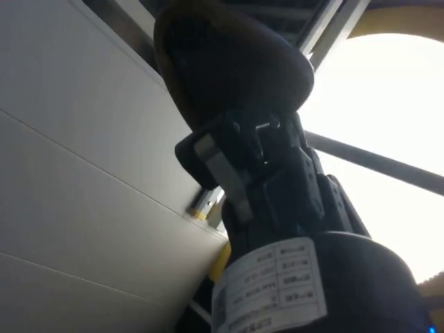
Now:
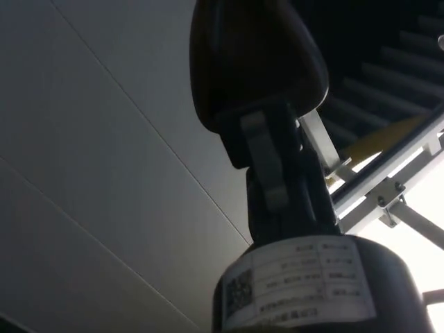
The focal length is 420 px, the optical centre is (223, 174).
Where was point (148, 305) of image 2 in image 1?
[98, 305]
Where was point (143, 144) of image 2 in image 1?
[35, 155]
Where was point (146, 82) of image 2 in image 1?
[15, 93]
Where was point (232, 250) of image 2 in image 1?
[163, 226]
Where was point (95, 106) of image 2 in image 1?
out of view
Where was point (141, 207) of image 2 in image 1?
[56, 217]
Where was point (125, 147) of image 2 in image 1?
[16, 164]
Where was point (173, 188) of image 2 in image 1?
[83, 188]
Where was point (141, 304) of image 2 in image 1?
[91, 307]
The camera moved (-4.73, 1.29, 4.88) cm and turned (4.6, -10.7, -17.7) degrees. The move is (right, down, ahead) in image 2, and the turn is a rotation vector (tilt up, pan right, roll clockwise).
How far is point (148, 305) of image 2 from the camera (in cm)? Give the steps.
In image 1: (98, 305)
Lens distortion: small
Without the rotation = (98, 305) rotated by (-4.6, 10.7, 17.7) degrees = (139, 304)
Disparity in x = 139 - 148 = -9 px, too small to triangulate
Depth by eye ≈ 199.3 cm
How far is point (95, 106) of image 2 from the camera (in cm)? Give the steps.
In image 1: out of view, so can't triangulate
Depth by eye ≈ 126.8 cm
